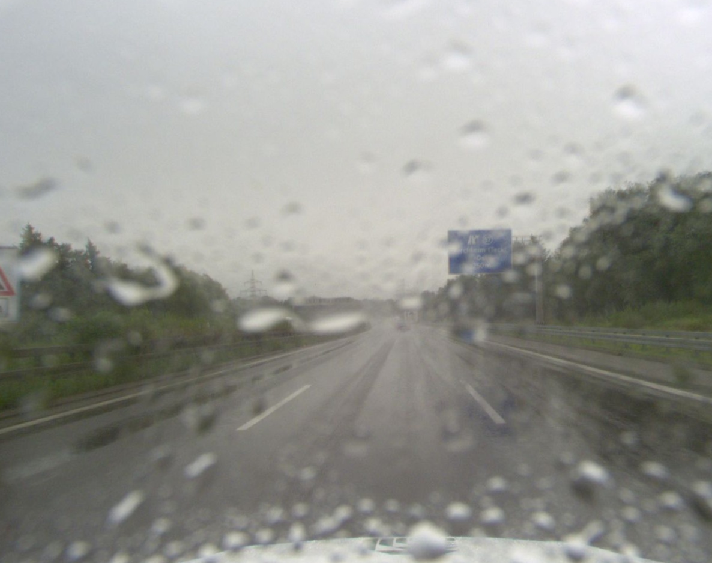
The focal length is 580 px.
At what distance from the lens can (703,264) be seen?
122 feet

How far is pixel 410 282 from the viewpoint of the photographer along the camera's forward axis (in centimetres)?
4997

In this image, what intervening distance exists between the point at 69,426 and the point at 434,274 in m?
39.1

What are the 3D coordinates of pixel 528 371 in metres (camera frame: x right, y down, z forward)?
(14.68, 7.49, 47.78)

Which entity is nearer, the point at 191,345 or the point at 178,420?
the point at 178,420

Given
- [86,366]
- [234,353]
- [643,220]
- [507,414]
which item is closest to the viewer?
[86,366]

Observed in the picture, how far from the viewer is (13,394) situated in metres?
11.3

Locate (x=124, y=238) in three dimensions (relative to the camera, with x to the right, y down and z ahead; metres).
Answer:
(-5.19, -0.91, 13.74)

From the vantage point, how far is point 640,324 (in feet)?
109

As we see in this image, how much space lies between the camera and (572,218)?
47.1 m

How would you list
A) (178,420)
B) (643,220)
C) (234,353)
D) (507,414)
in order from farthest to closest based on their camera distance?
1. (643,220)
2. (507,414)
3. (234,353)
4. (178,420)

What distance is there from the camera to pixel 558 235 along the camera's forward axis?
157ft

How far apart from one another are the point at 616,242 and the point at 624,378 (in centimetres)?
4770

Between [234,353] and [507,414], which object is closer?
[234,353]

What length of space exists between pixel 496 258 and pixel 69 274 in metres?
40.8

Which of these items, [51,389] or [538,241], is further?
[538,241]

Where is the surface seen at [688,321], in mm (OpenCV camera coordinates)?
(16677, 1962, 27854)

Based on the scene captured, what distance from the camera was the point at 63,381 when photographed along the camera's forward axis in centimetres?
1318

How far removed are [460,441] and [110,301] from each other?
39.6 metres

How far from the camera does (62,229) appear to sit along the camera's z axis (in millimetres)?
13349

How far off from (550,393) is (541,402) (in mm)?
1030

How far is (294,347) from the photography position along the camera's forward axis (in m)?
38.0

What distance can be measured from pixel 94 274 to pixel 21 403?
3.18 meters
